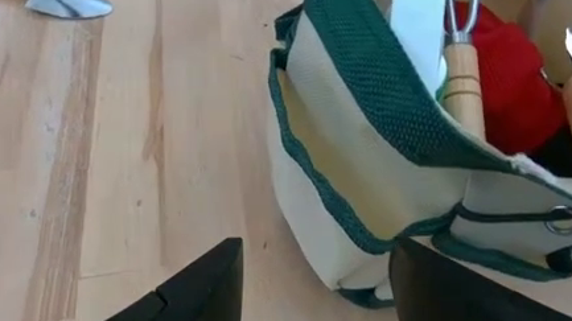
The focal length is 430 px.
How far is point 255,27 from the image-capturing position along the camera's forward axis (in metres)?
0.350

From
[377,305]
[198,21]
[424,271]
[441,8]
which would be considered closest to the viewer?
[424,271]

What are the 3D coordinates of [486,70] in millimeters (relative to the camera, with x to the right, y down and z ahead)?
(94, -42, 205)

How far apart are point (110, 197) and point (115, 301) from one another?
66 mm

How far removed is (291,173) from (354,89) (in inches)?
2.18

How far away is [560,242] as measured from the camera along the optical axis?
12.3 centimetres

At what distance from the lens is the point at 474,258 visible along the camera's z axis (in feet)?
0.435

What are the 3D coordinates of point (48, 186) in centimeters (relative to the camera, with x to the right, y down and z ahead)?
(-14.9, 1.7, 26.1)

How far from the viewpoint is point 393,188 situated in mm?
130

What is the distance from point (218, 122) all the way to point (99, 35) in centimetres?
13.9

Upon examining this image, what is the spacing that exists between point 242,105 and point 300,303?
0.472 feet

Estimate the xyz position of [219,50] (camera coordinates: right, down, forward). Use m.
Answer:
(-0.052, -0.085, 0.333)

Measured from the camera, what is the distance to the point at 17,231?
243mm

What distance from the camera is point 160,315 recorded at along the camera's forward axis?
0.209 ft

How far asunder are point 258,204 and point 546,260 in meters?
0.159

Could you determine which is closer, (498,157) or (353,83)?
(498,157)

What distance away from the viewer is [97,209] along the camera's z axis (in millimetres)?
252

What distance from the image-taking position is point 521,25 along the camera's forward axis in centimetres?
23.1

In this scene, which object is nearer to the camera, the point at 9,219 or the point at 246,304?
the point at 246,304

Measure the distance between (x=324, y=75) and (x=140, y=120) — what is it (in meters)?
0.187

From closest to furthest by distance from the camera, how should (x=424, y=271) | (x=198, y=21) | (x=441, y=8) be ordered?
(x=424, y=271)
(x=441, y=8)
(x=198, y=21)

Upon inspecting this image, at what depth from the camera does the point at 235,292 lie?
92mm

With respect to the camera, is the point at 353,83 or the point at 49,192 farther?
the point at 49,192
